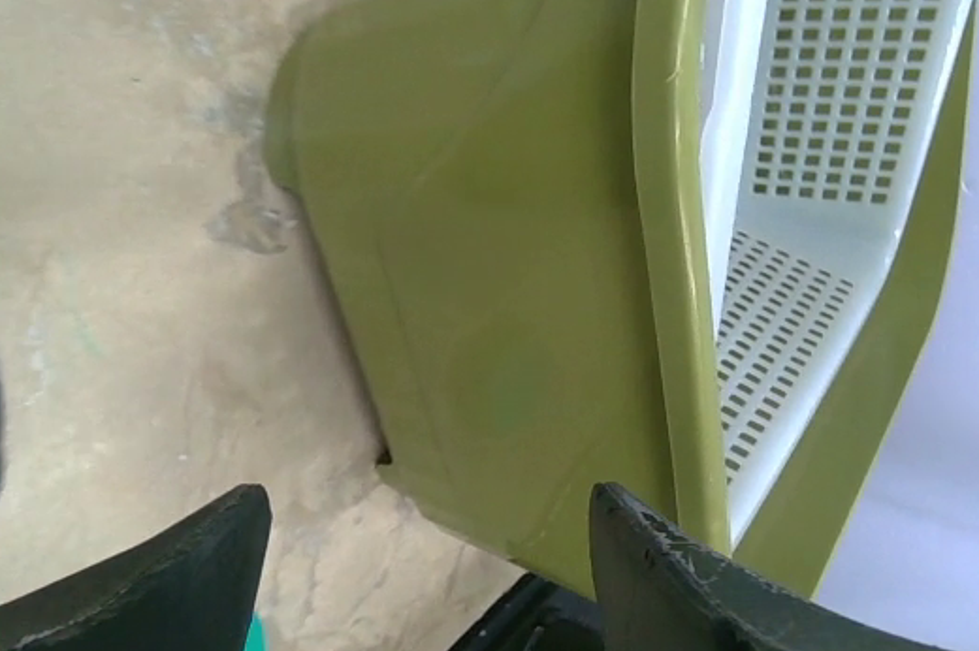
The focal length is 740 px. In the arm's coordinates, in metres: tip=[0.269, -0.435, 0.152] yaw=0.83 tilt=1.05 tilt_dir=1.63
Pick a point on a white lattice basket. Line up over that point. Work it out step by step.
White lattice basket: at (836, 14)
Where the gripper would land: (107, 409)
Error right in the picture ≈ 0.348 m
Error up in the picture ≈ 0.183 m
Picture right, in the arm's axes = (cos(yaw), sin(yaw)) = (cos(0.83), sin(0.83)) = (0.675, 0.738)
Picture up, in the arm's axes = (-sin(yaw), cos(yaw)) = (-0.738, 0.675)
Move = error right × picture right + error up × picture up = 0.348 × (0.675, 0.738) + 0.183 × (-0.738, 0.675) = (0.100, 0.380) m
Target = tip + move = (0.269, -0.435) + (0.100, 0.380) = (0.369, -0.055) m
Length of the move = √(0.100² + 0.380²) = 0.393 m
Already lined up (within 0.02 m)? 0.393 ≥ 0.02, so no
